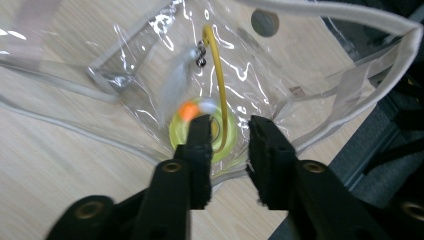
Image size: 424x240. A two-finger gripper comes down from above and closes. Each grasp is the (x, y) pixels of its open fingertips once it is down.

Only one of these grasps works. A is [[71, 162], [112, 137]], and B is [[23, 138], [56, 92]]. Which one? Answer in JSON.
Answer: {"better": "B", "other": "misses"}

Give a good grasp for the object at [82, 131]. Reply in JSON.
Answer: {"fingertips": [[33, 129], [50, 101]]}

